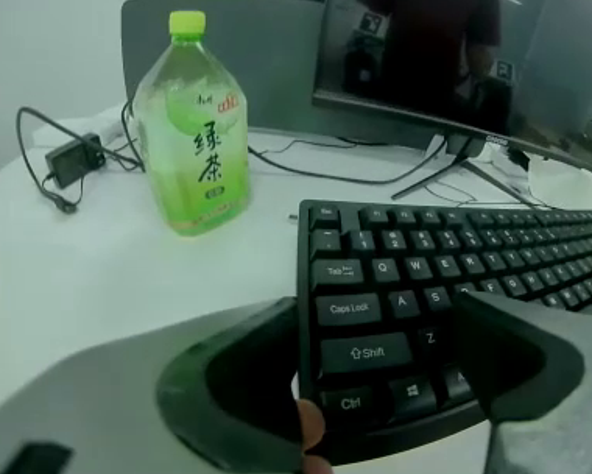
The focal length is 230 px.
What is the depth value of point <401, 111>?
approximately 26.9 centimeters
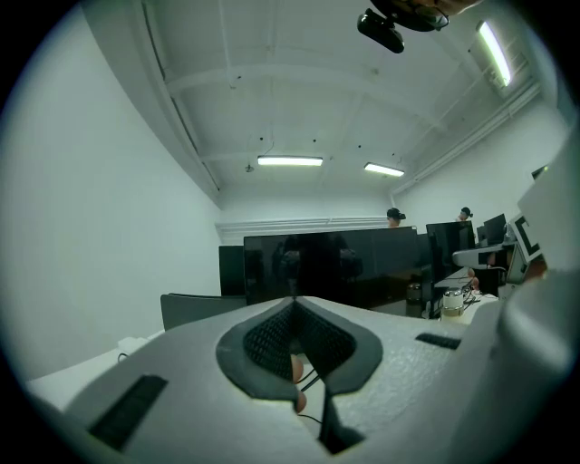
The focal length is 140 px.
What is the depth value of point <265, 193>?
approximately 335.6 centimeters
